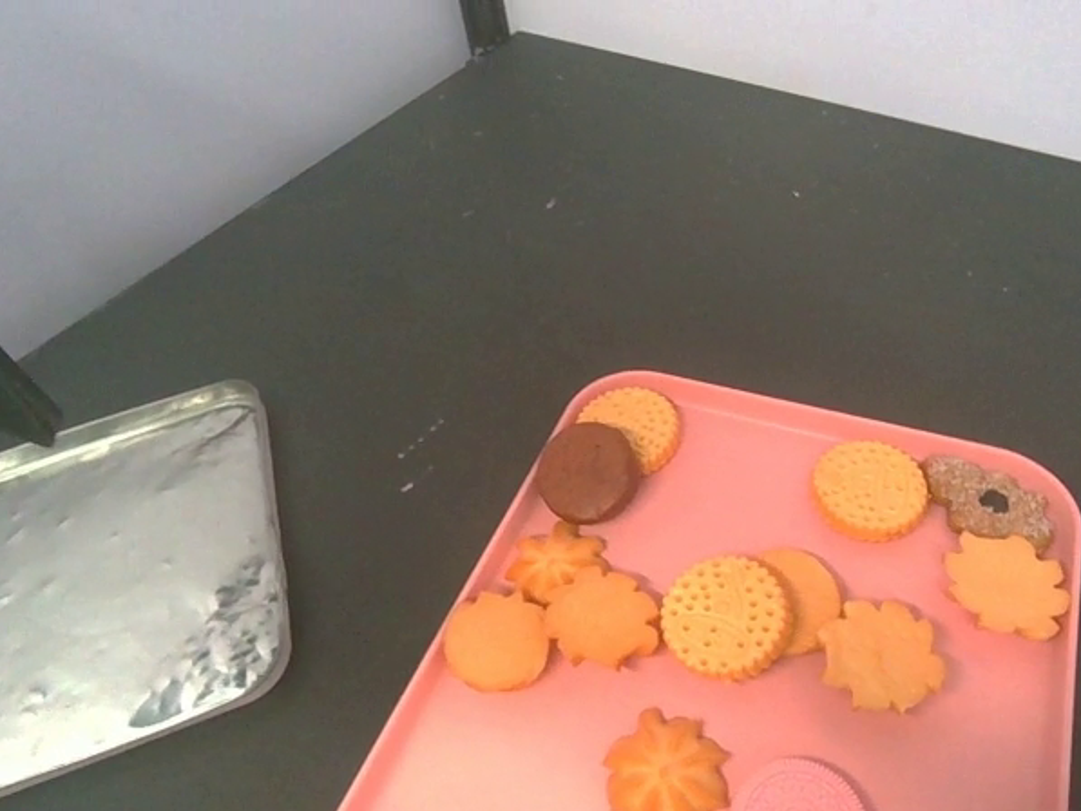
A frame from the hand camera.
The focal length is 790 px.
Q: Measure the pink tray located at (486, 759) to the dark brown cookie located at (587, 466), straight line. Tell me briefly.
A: Estimated: 121 mm.
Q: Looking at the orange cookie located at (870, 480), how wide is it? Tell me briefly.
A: I'd estimate 46 mm.
